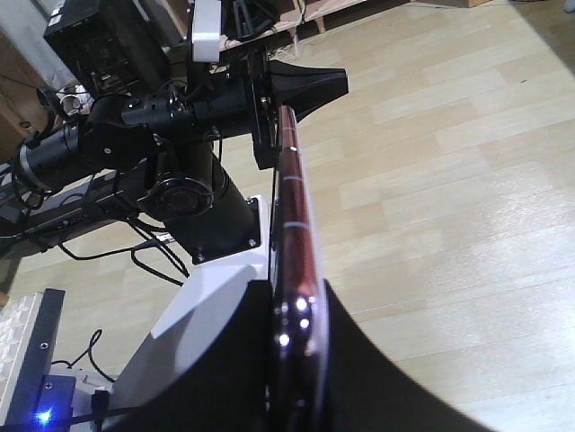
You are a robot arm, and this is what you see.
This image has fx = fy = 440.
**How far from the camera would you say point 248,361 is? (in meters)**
The camera is 0.079 meters from point 248,361.

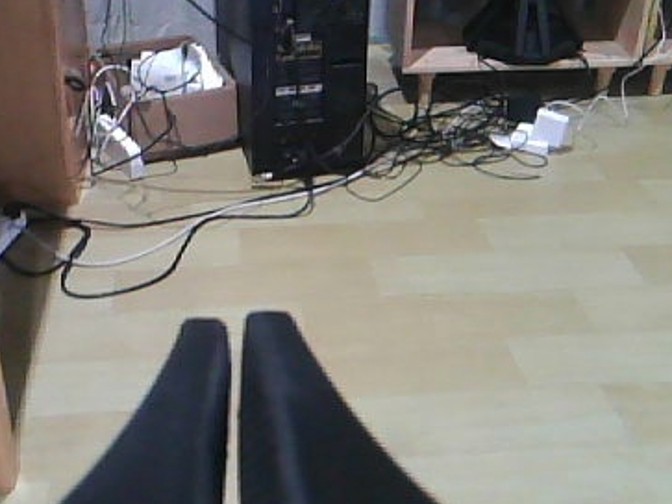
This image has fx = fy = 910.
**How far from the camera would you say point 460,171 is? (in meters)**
The camera is 2.071 meters from point 460,171.

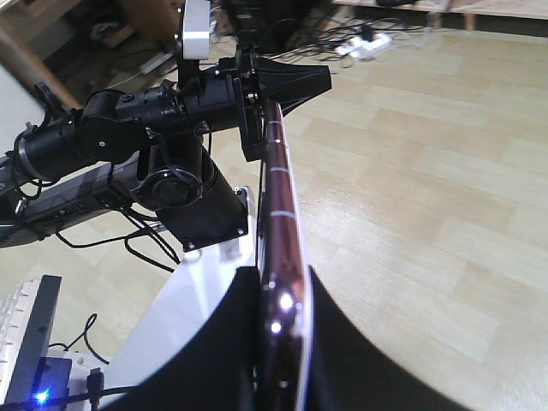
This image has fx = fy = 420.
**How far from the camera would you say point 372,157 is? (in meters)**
The camera is 1.624 meters from point 372,157.

